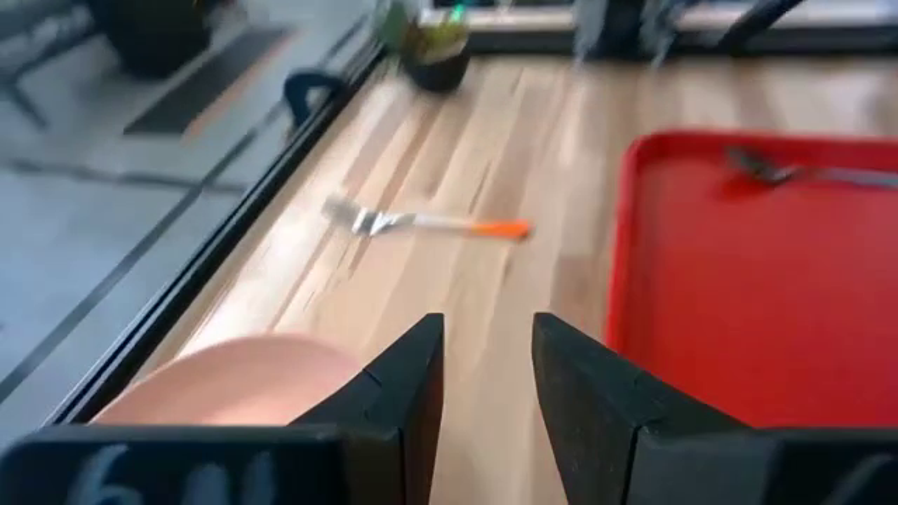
1. Is the target, the tray at pixel <752, 310>, left or right of where the fingers are?
(A) right
(B) left
A
2. fingertips to the tray at pixel <752, 310>, forward component along the approach axis only?
(A) 21.6 centimetres
(B) 30.8 centimetres
(C) 43.8 centimetres
(D) 15.2 centimetres
A
